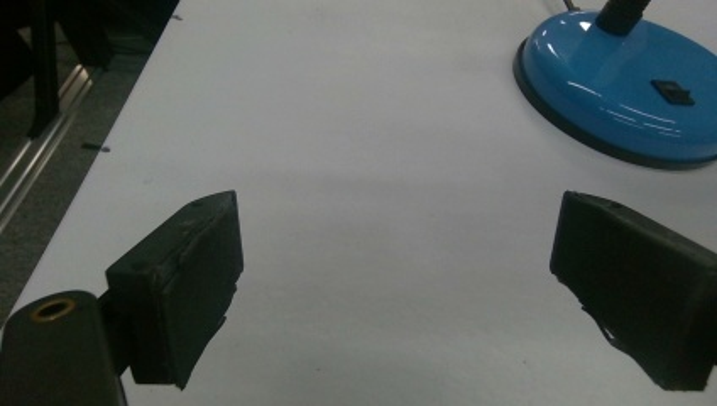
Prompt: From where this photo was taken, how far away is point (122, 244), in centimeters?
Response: Roughly 14.9cm.

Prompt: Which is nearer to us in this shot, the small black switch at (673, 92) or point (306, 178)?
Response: Point (306, 178).

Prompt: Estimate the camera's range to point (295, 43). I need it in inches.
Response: Roughly 9.8in.

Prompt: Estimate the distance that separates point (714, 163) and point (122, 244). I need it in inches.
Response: Roughly 12.6in.

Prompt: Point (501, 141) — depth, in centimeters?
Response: Roughly 21.2cm.

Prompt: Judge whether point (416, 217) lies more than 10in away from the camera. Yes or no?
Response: No.

